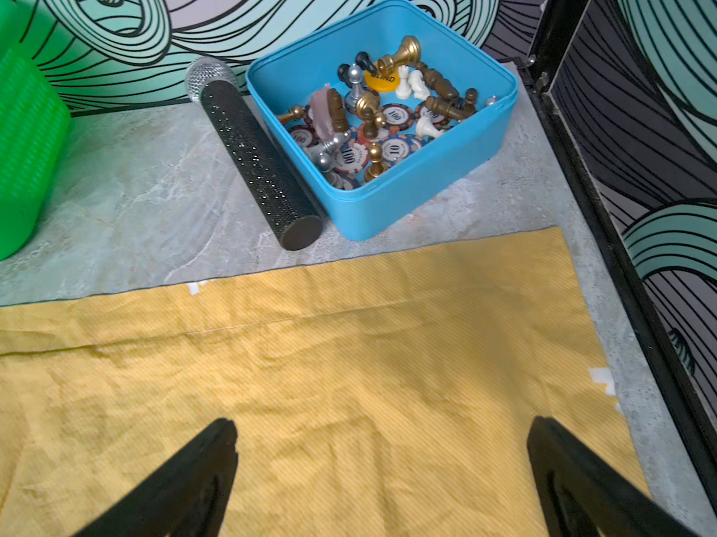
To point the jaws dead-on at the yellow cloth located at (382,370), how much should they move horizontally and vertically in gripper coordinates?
3mm to the right and 71mm down.
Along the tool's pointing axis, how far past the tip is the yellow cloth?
100mm.
